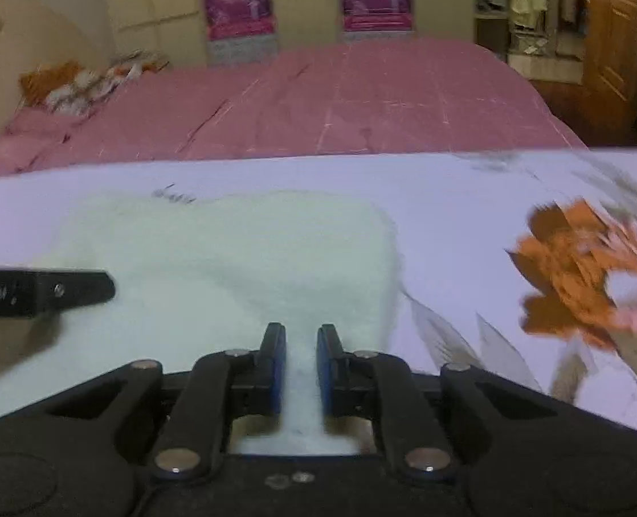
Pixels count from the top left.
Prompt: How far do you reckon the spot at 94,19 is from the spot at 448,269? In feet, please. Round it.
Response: 8

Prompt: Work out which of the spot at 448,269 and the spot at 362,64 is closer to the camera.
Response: spot at 448,269

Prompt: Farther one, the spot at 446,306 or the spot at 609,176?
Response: spot at 609,176

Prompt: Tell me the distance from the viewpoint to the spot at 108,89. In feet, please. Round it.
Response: 5

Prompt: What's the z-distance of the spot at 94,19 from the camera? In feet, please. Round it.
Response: 6

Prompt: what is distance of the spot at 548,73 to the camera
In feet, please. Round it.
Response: 10

